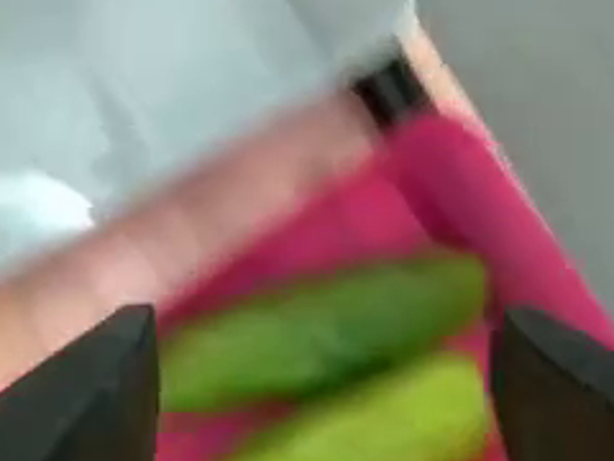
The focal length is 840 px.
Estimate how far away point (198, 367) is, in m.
0.293
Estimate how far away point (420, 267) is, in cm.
32.2
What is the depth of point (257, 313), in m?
0.303
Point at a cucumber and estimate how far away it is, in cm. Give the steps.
Location: (315, 334)
Edges: (307, 280), (336, 386)
Size in pixels = √((336 - 307)² + (386 - 280)²) = 110 px
Actual size ≈ 4.0 cm
Distance from the camera = focal length × actual size / size in pixels = 840 × 4.0 / 110 = 30.5 cm
